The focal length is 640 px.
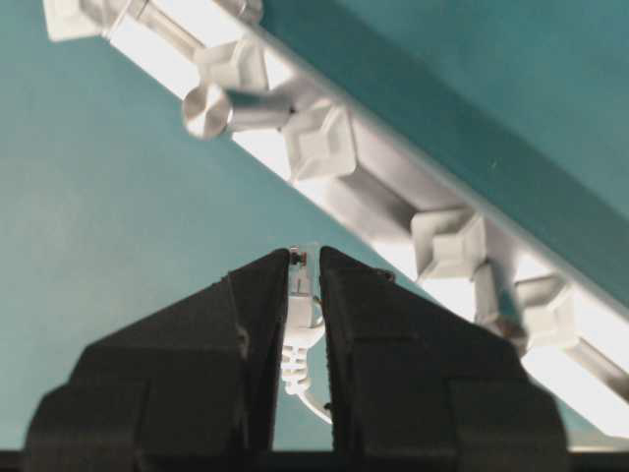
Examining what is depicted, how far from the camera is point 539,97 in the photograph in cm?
19.7

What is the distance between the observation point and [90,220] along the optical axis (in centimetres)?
24.5

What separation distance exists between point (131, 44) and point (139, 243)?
0.077 metres

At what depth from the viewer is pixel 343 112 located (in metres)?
0.176

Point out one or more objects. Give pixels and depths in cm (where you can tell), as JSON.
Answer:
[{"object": "diamond-shaped pins", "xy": [319, 140], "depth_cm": 17.6}, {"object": "white cable", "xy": [303, 295]}]

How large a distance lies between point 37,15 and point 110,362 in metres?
0.204

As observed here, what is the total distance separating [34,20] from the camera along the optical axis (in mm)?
240

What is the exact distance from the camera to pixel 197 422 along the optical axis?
0.230ft

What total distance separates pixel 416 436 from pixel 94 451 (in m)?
0.034

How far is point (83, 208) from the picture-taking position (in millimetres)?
245

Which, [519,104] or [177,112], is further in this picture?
[177,112]

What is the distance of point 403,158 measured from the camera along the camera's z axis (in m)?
0.178

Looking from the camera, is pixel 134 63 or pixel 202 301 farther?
pixel 134 63

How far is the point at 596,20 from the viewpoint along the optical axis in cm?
19.0

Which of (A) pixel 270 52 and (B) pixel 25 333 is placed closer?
(A) pixel 270 52

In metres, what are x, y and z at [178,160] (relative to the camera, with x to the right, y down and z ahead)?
(-0.048, -0.031, 0.231)

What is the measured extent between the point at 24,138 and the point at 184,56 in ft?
0.300

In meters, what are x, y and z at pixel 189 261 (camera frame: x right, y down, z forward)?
(-0.045, 0.006, 0.237)
